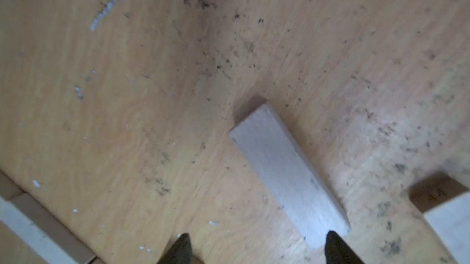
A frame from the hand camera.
You point straight at the loose pale block @ 285,175 after moving 1.8 centimeters right and 1.3 centimeters up.
Seen from the camera, the loose pale block @ 285,175 lies at a depth of 11.7 centimeters.
